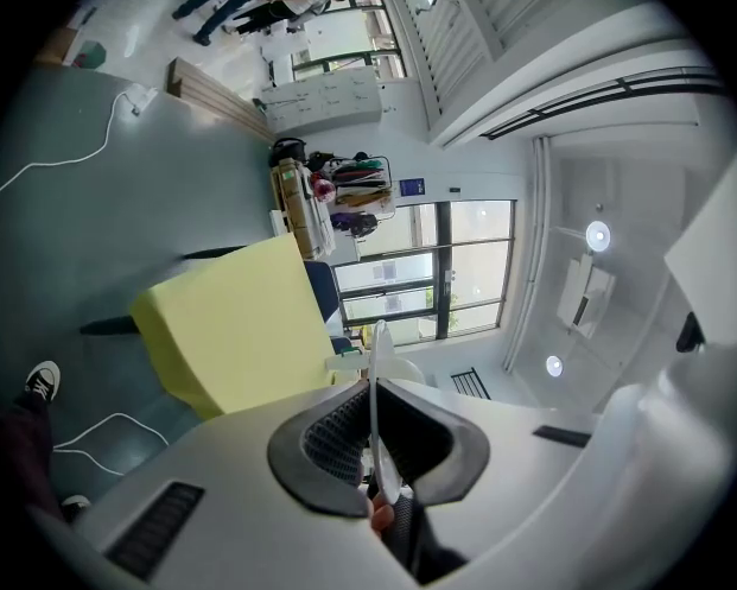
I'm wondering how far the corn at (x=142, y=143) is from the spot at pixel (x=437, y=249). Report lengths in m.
I can't find the corn in this picture.

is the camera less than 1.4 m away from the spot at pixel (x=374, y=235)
no

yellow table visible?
yes

